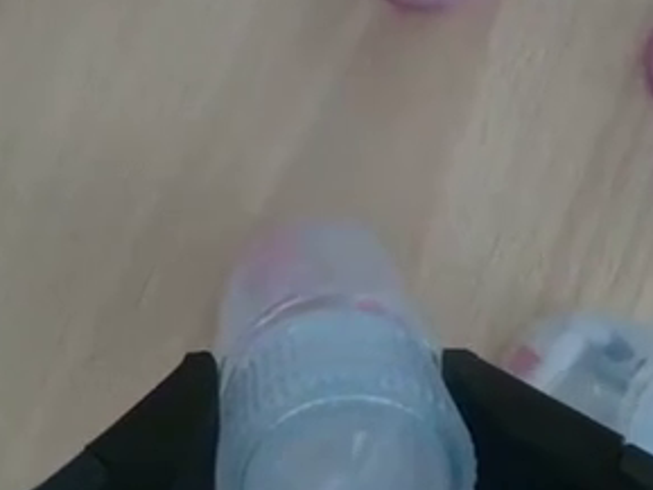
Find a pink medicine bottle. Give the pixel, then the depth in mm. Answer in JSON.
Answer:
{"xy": [337, 418], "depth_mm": 84}

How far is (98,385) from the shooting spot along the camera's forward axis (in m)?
0.14

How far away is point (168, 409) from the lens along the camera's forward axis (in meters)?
0.08

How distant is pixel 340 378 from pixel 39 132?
8.6cm

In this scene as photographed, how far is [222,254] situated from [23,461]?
0.188 ft

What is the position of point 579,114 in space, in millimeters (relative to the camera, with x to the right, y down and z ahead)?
(55, -29, 168)

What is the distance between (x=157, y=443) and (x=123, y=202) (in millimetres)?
77

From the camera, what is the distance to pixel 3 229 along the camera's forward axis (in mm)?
138

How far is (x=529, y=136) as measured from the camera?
165 millimetres

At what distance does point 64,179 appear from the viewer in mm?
140

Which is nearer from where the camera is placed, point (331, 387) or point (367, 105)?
point (331, 387)

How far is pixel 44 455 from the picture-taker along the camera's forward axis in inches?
5.56

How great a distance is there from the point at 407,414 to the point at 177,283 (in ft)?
0.24

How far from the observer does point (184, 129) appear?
14.6 cm

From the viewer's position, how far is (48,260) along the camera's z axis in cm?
14.0

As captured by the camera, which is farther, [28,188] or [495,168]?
[495,168]

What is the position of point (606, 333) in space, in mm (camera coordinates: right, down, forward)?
(56, 18, 153)

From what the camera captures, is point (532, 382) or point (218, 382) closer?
point (218, 382)
